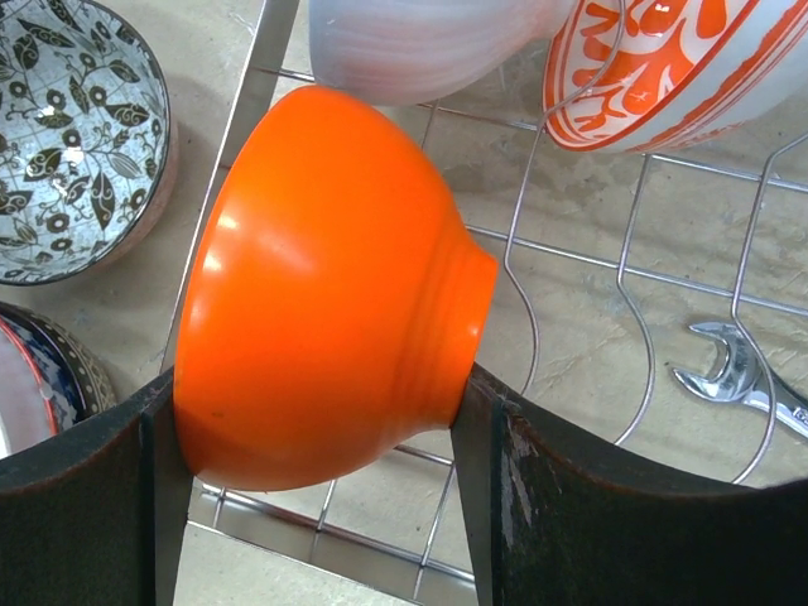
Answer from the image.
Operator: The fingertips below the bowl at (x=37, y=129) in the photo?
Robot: Yes
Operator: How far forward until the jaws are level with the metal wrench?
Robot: 3.3cm
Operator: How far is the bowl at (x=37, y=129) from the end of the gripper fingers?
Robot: 20.2cm
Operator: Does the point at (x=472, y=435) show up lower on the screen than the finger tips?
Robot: Yes
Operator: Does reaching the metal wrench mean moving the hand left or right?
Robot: Right
